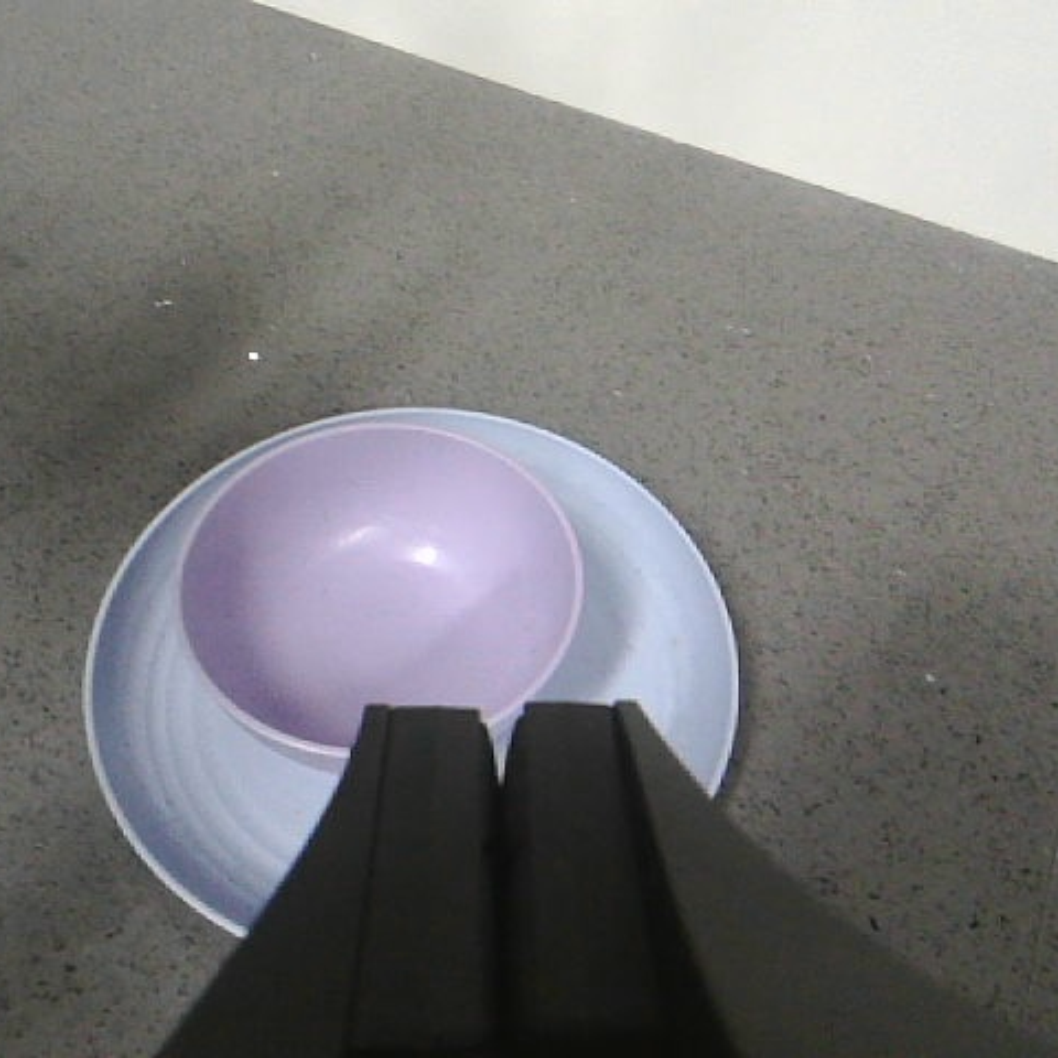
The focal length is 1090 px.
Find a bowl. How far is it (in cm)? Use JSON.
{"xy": [391, 563], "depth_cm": 41.8}
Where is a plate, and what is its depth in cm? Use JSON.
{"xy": [219, 814], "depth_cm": 35.7}
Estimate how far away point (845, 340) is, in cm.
54.2
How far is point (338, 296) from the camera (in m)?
0.542
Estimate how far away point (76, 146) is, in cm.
60.9
